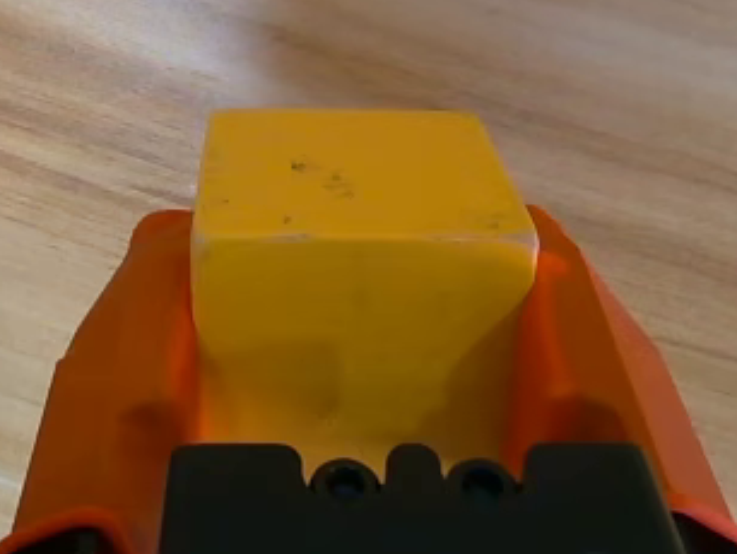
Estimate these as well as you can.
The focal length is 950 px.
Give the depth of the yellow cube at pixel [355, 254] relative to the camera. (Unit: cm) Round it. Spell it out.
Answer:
eleven centimetres
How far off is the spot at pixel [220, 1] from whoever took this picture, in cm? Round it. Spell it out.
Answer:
seventeen centimetres
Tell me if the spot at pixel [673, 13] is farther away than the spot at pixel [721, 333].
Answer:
no
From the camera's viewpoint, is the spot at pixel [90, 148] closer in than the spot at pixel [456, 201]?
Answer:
no
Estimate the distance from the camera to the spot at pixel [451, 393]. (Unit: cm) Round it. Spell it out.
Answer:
thirteen centimetres
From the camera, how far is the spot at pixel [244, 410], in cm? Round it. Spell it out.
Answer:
thirteen centimetres
